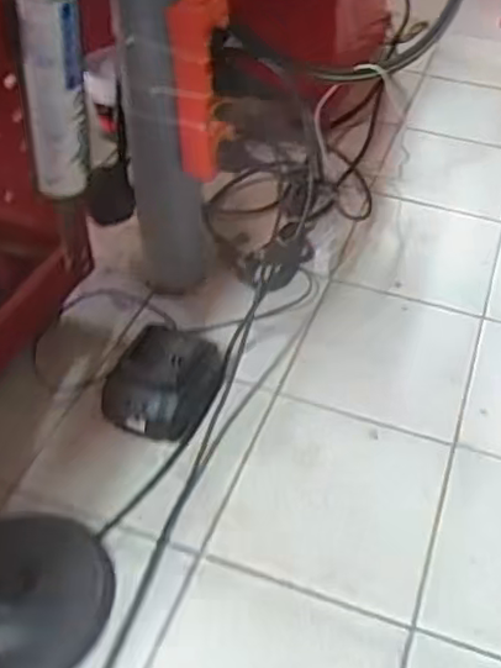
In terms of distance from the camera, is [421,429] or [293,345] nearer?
[421,429]

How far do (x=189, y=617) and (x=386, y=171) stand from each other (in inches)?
27.39

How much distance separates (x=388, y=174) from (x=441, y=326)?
0.988ft

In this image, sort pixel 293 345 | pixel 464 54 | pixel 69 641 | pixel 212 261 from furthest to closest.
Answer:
pixel 464 54 > pixel 212 261 > pixel 293 345 > pixel 69 641

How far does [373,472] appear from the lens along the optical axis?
0.787 m

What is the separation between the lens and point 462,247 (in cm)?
101.7

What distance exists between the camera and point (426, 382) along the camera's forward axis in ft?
2.835

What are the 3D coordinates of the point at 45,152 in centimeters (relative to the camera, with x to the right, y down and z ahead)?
(-18.7, -16.7, 70.4)

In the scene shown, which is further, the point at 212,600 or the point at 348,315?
the point at 348,315

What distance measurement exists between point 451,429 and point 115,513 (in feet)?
1.143

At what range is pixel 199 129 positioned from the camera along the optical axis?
0.769 m

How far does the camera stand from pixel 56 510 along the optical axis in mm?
756

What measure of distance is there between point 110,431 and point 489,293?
1.604 ft

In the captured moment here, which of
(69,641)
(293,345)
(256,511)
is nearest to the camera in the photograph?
(69,641)

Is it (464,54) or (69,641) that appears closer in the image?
(69,641)

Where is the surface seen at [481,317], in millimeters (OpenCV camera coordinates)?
(284, -20, 928)

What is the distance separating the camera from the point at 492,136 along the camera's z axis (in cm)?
119.2

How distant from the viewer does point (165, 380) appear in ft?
2.583

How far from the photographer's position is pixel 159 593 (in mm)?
701

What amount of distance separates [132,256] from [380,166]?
0.400 m

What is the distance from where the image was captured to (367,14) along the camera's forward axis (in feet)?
4.862

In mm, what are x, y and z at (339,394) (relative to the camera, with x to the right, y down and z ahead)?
(100, 65, 855)

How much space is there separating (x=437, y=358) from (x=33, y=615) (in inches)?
19.26
